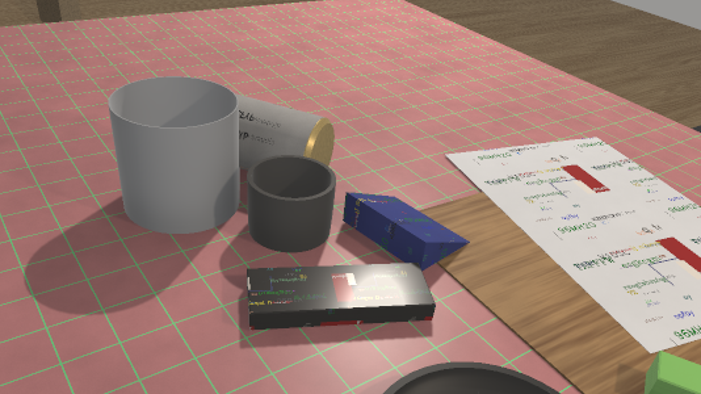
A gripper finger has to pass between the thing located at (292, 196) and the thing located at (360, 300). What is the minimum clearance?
approx. 3.6 cm
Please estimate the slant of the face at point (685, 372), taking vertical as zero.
approx. 90 deg
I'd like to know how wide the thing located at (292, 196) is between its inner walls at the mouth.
approx. 6.3 cm
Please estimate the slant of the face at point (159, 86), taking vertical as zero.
approx. 0 deg
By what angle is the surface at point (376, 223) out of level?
approx. 90 deg
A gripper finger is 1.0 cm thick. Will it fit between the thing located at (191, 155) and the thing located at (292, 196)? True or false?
true
